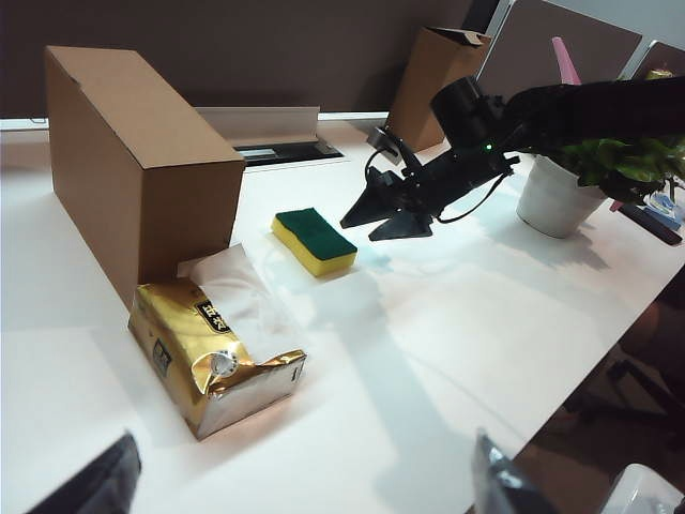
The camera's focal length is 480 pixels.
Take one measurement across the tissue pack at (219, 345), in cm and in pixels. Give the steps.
True span ≈ 13.9 cm
Opposite edges: (179, 279), (259, 409)
Span in pixels = √((259 − 179)² + (409 − 279)²) = 153 px
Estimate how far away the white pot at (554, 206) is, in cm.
88.8
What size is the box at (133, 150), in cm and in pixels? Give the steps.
True span ≈ 25.2 cm
Opposite edges: (69, 47), (198, 256)
Span in pixels = √((198 − 69)² + (256 − 47)²) = 246 px
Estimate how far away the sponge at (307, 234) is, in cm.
66.8
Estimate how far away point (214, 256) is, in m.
0.470
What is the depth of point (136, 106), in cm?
44.0
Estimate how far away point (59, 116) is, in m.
0.494
